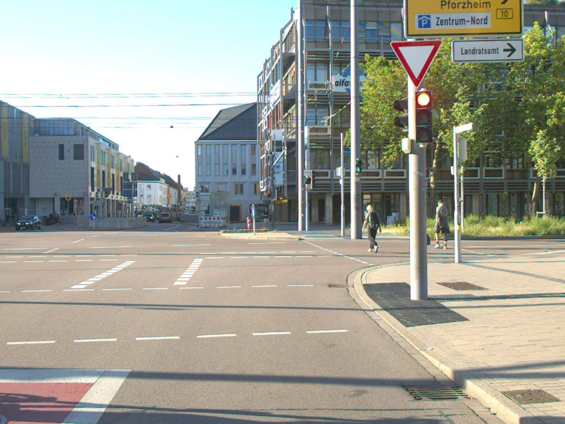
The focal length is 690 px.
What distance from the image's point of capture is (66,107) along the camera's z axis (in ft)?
118

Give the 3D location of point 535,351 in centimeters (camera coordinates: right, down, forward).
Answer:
(261, 137, 713)

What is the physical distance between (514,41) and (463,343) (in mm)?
5510

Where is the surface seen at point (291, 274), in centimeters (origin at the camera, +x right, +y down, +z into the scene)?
(19, 133, 1534)

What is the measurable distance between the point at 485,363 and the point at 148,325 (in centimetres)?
430

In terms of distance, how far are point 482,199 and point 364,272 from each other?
62951 millimetres

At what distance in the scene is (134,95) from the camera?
1313 inches

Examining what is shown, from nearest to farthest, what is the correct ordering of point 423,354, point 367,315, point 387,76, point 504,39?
point 423,354, point 367,315, point 504,39, point 387,76

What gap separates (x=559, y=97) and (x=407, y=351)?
53366 millimetres

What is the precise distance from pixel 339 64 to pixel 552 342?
61.8 meters

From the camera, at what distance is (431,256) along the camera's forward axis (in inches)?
834

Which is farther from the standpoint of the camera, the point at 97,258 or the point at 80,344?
the point at 97,258

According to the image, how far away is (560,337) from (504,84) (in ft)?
212

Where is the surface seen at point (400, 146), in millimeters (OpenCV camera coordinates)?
(10764, -5716, 62842)

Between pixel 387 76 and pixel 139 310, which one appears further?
pixel 387 76

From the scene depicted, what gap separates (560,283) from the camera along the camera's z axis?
42.7 feet

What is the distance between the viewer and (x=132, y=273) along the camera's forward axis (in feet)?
52.0

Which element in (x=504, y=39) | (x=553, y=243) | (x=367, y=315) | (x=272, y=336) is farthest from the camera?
(x=553, y=243)

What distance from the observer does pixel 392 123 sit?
195 ft

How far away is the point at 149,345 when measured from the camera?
7.63 m

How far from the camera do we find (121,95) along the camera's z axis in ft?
109

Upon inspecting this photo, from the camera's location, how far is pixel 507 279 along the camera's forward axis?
45.3ft

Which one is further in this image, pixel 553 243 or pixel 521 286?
pixel 553 243
